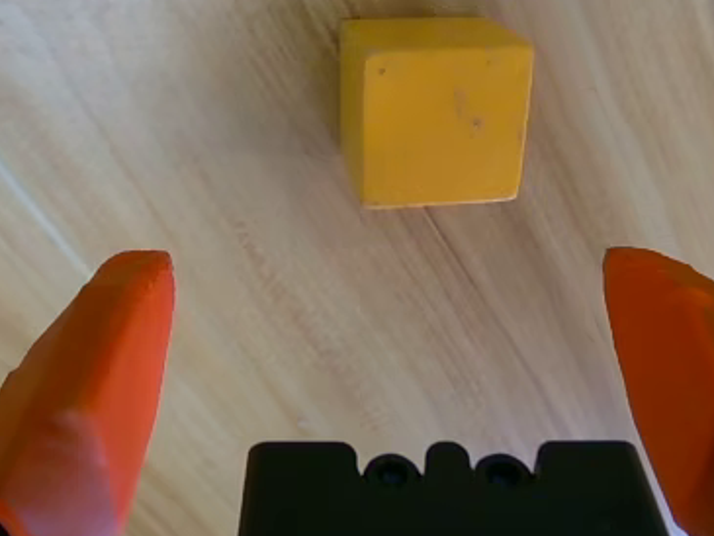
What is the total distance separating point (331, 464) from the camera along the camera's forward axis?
80 mm

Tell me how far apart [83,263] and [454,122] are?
0.118 metres

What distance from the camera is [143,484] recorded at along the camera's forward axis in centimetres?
27.1

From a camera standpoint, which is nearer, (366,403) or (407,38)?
(407,38)

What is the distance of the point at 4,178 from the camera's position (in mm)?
209

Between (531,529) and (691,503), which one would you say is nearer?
(531,529)

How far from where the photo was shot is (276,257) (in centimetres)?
23.4

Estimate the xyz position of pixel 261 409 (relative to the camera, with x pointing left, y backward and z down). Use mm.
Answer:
(32, -262, 48)

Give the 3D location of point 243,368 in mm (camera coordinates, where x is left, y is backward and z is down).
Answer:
(37, -253, 33)

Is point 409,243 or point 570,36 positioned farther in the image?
point 409,243

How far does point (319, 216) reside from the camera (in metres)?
0.230

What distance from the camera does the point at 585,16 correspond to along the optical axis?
0.694 feet

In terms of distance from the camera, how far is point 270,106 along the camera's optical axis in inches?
8.29

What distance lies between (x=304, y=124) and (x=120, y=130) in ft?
0.165

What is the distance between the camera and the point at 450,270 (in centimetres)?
24.7

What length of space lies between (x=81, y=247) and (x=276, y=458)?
0.161 metres

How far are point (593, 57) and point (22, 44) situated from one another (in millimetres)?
156

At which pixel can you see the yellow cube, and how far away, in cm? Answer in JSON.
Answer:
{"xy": [435, 112], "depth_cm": 17.6}
